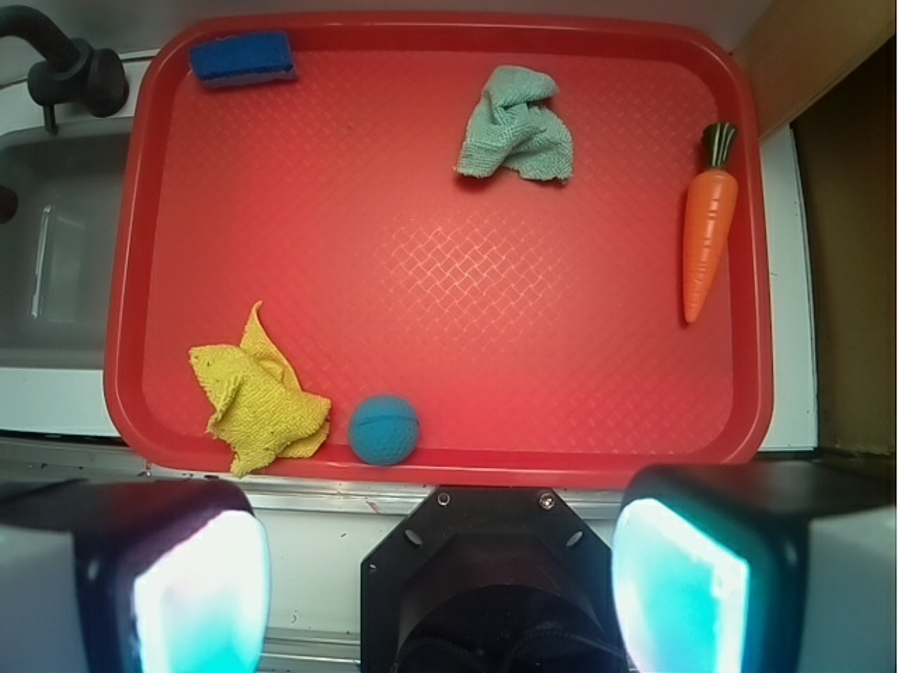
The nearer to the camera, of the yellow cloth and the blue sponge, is the yellow cloth.
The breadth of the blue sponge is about 0.034 m.
